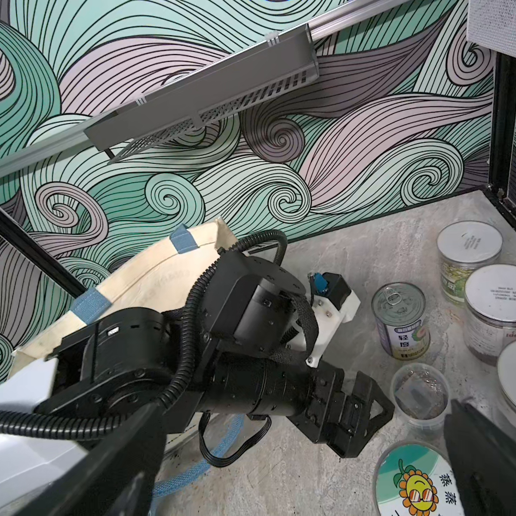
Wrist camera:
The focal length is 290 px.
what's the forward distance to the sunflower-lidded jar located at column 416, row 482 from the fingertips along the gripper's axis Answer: Roughly 9.5 cm ahead of the tips.
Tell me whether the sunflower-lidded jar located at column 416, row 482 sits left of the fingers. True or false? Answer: false
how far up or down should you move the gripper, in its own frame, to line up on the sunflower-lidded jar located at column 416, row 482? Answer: Move 21.6 cm down.
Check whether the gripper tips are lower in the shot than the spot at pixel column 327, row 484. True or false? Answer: False.
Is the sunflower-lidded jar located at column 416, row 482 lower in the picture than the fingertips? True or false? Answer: True.
